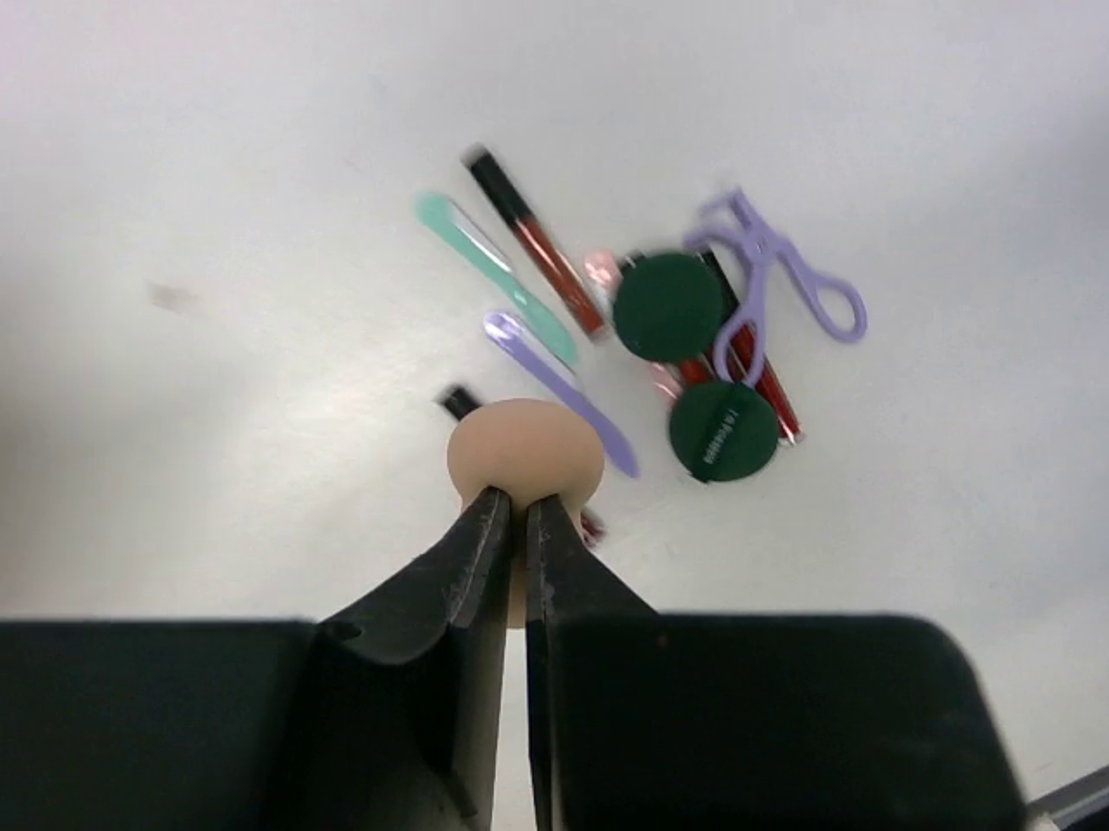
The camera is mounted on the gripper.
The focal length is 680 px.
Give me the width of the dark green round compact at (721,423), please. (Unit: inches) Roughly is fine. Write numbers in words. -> two inches
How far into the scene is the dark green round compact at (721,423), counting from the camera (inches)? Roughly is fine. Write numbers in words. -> twelve inches
